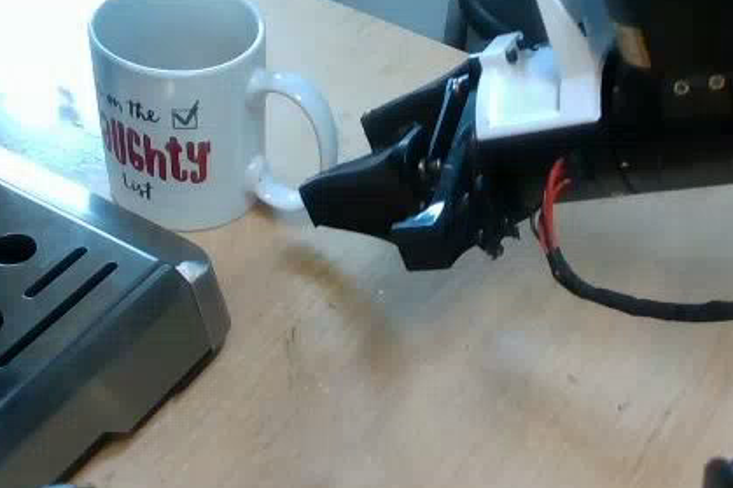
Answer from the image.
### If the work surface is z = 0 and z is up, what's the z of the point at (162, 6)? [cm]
8.3

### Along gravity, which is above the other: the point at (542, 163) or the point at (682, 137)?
point at (682, 137)

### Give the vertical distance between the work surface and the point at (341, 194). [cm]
6.6

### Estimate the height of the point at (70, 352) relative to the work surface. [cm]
5.8

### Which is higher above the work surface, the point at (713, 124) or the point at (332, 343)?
point at (713, 124)

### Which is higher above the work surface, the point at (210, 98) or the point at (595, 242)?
point at (210, 98)

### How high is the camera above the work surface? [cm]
36.2

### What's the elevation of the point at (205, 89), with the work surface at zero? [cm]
8.5

